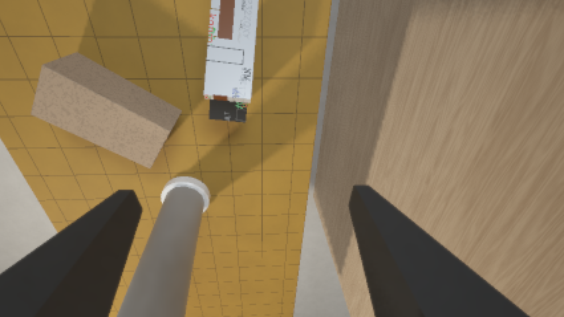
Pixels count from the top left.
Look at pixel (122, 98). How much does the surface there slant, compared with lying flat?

89°

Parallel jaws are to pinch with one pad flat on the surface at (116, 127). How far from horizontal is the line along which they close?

90°

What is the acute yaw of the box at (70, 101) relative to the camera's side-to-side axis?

36°

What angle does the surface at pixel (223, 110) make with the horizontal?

0°

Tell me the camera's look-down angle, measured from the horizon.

58°

